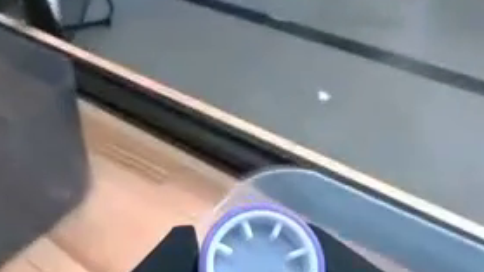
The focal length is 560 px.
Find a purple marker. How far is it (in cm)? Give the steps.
Location: (264, 265)
Edge pixels: (200, 266), (325, 266)
Apparent span = 325 - 200 = 125 px
Real span ≈ 1.9 cm
Distance from the camera = focal length · real span / apparent span = 560 · 1.9 / 125 = 8.5 cm
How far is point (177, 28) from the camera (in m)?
2.119
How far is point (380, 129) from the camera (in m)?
1.549
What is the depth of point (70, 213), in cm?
32.2
